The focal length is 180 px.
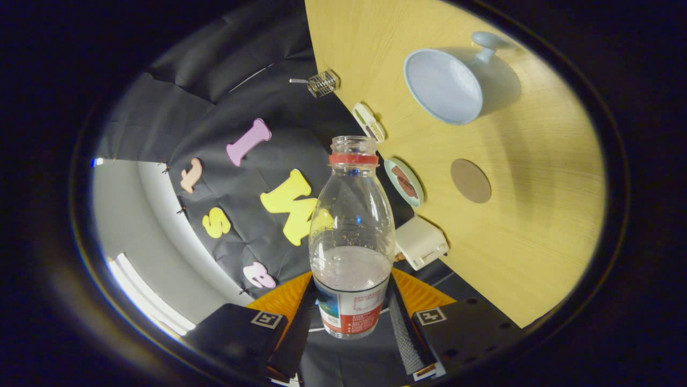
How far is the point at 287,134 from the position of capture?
0.736 m

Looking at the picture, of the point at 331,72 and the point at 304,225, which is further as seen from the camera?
the point at 304,225

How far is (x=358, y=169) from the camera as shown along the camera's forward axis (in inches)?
3.89

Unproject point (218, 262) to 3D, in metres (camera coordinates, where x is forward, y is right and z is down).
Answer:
(0.993, -0.992, 0.539)

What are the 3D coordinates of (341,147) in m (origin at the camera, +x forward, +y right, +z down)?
(0.098, -0.004, -0.035)

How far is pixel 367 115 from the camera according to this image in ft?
1.610

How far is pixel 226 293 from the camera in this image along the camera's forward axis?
4.262 feet

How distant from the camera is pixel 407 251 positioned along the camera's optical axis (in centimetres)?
52.0

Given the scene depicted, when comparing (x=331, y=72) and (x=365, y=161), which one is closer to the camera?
(x=365, y=161)

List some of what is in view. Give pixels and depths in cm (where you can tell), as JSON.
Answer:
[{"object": "bottle", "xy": [351, 242], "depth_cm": 9.6}, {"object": "round brown coaster", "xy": [470, 181], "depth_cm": 29.0}, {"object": "pale blue cup", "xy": [443, 85]}]

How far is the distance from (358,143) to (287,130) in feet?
2.548

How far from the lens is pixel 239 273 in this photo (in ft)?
3.270

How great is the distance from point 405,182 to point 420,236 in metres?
0.213

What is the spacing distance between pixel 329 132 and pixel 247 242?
2.787ft

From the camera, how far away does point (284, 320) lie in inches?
2.60

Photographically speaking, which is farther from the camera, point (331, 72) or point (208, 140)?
point (208, 140)

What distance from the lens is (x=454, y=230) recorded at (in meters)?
0.483

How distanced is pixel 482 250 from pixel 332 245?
1.597ft
